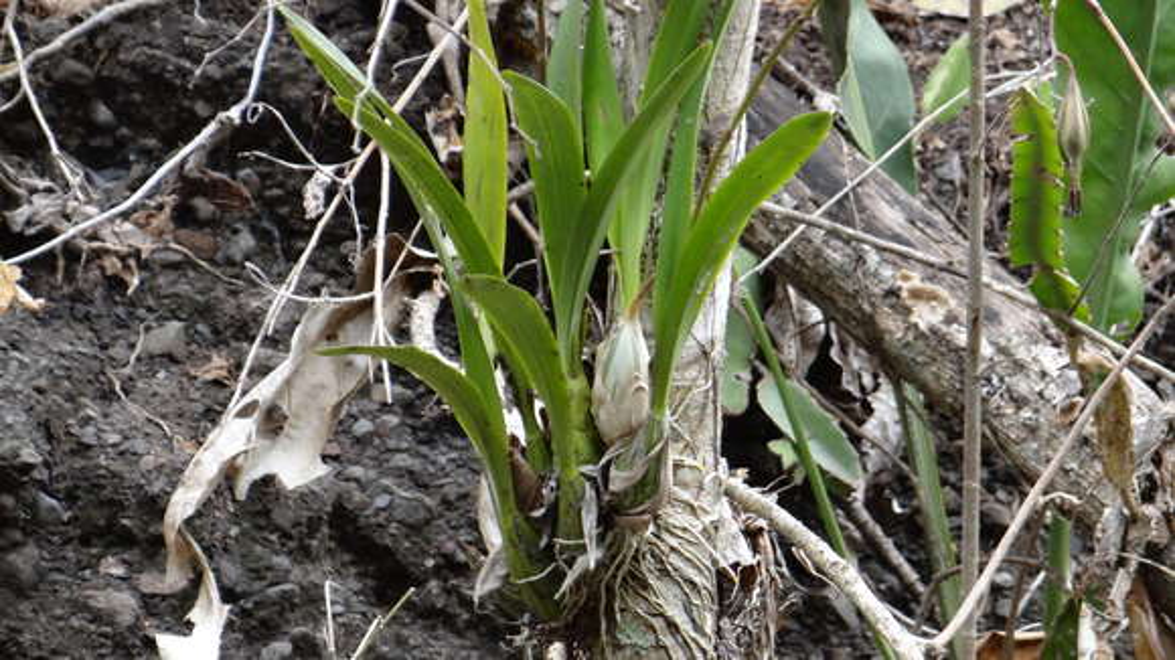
the curled dry leaf @ (x=278, y=418) camera depth - 1.5 meters
distance camera to the long narrow leaf @ (x=616, y=187) - 1.2 meters
depth order the wooden log @ (x=934, y=312) vs the leaf blade @ (x=726, y=235) - farther - the wooden log
larger camera distance the spot at (x=945, y=347) or the spot at (x=620, y=430) - the spot at (x=945, y=347)
the thin branch @ (x=886, y=158) distance from viewpoint - 1.6 meters
camera depth of the spot at (x=171, y=118) - 1.9 meters
the spot at (x=96, y=454) camera range - 1.7 meters
the leaf blade @ (x=726, y=235)–the thin branch @ (x=886, y=158) distance - 0.4 meters
